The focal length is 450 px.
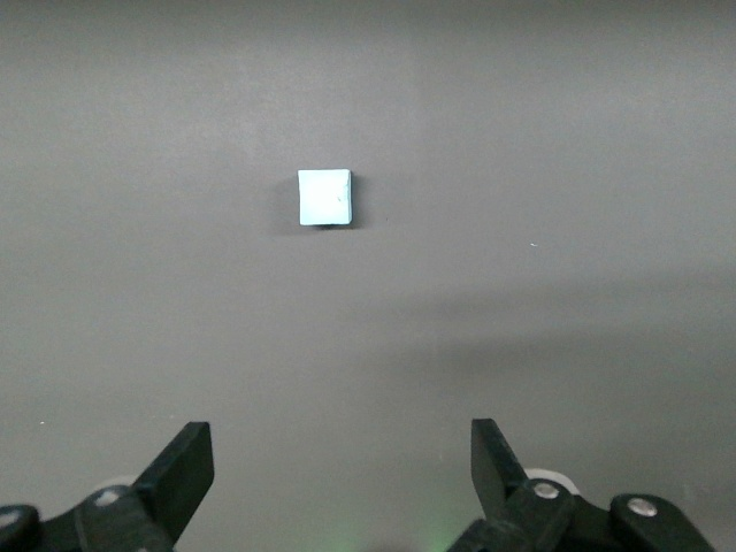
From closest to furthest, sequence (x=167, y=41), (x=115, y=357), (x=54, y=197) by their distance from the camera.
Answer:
(x=167, y=41), (x=54, y=197), (x=115, y=357)

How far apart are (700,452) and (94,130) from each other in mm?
940

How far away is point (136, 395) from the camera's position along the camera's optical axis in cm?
62.4

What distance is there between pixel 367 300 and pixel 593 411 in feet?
1.183

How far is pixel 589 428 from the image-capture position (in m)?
0.635

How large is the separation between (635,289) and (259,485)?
59.9 cm

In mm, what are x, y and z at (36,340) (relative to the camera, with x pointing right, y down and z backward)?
(-462, 83, -608)

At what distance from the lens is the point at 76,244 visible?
22.92 inches

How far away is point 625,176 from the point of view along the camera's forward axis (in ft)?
1.858

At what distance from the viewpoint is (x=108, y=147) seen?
558 millimetres

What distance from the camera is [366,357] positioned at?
2.012 ft

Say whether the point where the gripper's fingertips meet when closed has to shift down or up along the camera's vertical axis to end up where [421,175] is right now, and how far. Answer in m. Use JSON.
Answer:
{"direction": "up", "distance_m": 0.196}

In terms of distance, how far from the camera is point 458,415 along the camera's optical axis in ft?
2.069

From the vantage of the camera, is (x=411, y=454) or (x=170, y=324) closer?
(x=170, y=324)

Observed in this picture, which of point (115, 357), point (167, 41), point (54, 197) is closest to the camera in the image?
point (167, 41)

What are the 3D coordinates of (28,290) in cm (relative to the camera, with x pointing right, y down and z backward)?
(-46.2, 1.3, -59.4)

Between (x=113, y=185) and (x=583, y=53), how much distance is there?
0.610 metres

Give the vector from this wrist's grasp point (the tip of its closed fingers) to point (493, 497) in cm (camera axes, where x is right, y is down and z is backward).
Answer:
(4.5, -0.1, 3.9)

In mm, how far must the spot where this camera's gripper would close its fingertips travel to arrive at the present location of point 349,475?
534

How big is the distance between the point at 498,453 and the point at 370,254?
0.470 meters

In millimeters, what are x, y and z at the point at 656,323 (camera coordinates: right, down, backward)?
(389, 59, -605)

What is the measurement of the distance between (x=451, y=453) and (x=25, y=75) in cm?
74.2

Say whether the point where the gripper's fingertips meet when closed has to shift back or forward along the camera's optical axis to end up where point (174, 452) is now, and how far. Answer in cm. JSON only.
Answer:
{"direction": "back", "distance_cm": 3.7}

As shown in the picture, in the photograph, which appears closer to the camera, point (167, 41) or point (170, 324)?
point (167, 41)

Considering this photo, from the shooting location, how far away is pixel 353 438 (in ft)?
2.092

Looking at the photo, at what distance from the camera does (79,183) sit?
56.7cm

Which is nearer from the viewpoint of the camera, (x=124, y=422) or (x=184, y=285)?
(x=184, y=285)
